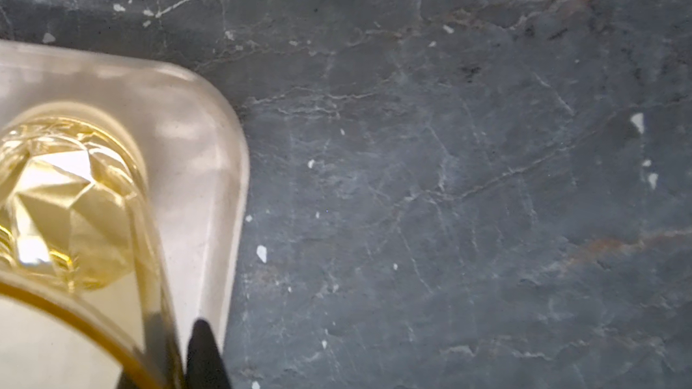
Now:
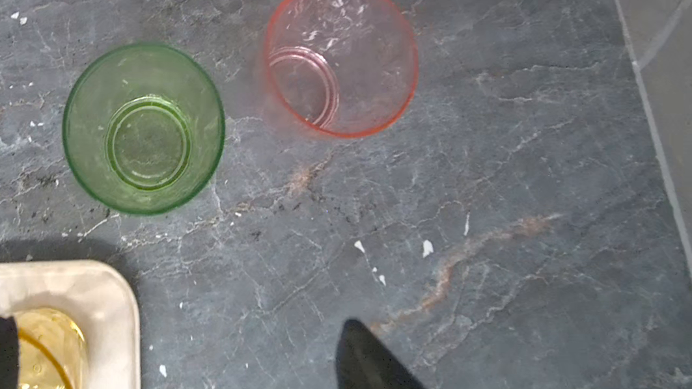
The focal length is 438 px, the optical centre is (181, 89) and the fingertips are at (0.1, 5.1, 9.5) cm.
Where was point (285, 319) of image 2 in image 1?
[476, 212]
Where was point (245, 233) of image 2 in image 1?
[452, 66]
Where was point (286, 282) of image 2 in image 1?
[496, 158]
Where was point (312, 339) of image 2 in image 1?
[507, 248]
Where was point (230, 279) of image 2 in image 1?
[403, 137]
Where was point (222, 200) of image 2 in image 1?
out of view
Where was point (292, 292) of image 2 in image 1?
[501, 174]
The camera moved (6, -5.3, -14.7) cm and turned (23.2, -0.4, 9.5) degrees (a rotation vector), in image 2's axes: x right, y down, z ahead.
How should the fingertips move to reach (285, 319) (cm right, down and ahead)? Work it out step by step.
Same point in image 1: (476, 212)
Lens distortion: small
With the camera's turn undone = (476, 212) rotated by (-23.2, 0.4, -9.5) degrees = (578, 373)
Disparity in x = 578 - 285 = 293 px
Pixels from centre = 578 - 181 = 397 px
Depth = (focal length × move right - pixels from centre × move ahead) / disparity = (438 × 6 - 397 × (-14.7)) / 293 = (2628 - (-5835.9)) / 293 = 8463.9 / 293 = 28.9 cm
Right of the camera ≈ 6.9 cm
Down from the camera ≈ 14.2 cm
Offset = (right, down, depth) - fingertips = (6.9, 14.2, 28.9) - (0.1, 5.1, 9.5) = (6.8, 9.1, 19.4) cm
Between the fingers? no
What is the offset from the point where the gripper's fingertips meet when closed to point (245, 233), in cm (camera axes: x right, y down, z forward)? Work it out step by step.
Same point in image 1: (452, 66)
Lens distortion: small
With the camera's turn undone = (452, 66) rotated by (-23.2, 0.4, -9.5) degrees = (475, 201)
Disparity in x = 475 - 245 = 230 px
Pixels from centre = 475 - 181 = 294 px
Depth = (focal length × move right - pixels from centre × move ahead) / disparity = (438 × 6 - 294 × (-14.7)) / 230 = (2628 - (-4321.8)) / 230 = 6949.8 / 230 = 30.2 cm
Right of the camera ≈ 4.4 cm
Down from the camera ≈ 9.3 cm
Offset = (right, down, depth) - fingertips = (4.4, 9.3, 30.2) - (0.1, 5.1, 9.5) = (4.3, 4.2, 20.7) cm
Between the fingers? no
